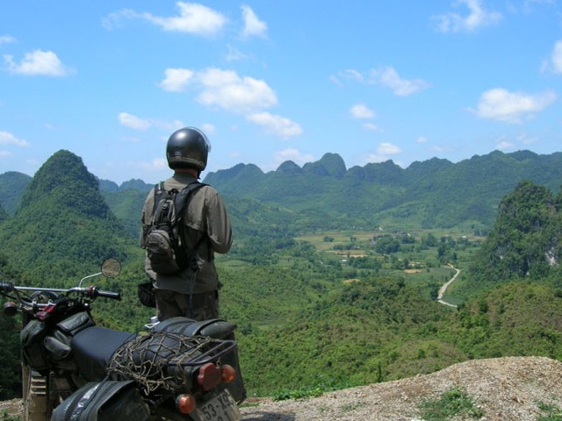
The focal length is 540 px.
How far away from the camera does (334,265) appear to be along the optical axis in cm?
6412

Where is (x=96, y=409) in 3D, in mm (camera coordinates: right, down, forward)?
(-608, 655, 1798)

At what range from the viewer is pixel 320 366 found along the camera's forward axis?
1604 cm

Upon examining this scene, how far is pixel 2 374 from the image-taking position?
1079 centimetres

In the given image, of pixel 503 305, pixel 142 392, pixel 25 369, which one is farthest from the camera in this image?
pixel 503 305

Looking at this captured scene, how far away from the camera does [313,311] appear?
27001mm

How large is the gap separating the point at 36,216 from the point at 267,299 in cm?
2269

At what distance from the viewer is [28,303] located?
9.27ft

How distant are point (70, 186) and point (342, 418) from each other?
54798 mm

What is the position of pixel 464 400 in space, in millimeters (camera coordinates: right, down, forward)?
(1406, 1461, 4133)

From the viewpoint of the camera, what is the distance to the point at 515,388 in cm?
437

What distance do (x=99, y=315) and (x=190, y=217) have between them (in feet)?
67.4

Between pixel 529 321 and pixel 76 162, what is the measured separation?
5169 cm

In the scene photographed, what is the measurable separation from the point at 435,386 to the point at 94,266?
3857 centimetres

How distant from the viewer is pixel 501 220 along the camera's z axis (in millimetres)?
51067

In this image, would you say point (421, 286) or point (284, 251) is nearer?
point (421, 286)

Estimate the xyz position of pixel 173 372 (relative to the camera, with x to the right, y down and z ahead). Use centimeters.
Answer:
(-38, 57, 191)

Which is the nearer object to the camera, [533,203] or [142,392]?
[142,392]

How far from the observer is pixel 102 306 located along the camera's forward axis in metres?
27.4

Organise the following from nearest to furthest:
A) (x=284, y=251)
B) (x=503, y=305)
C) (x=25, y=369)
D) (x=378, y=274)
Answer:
(x=25, y=369) → (x=503, y=305) → (x=378, y=274) → (x=284, y=251)

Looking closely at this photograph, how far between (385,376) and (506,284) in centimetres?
1111

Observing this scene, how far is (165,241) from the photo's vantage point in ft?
9.83

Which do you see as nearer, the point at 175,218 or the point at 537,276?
the point at 175,218
